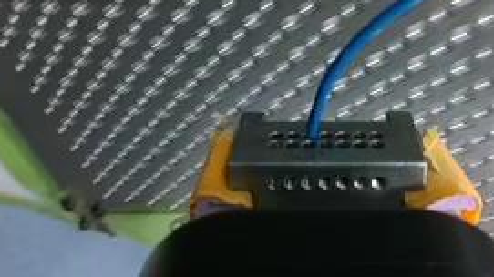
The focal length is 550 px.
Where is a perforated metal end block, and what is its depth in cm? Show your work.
Location: (354, 166)
Edge pixels: (230, 159), (423, 159)
Size in pixels = 423 - 230 = 193 px
Real size ≈ 4.0 cm
Depth = focal length × real size / size in pixels = 550 × 4.0 / 193 = 11.4 cm
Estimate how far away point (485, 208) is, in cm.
32.6
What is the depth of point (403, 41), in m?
0.254
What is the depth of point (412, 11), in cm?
24.1
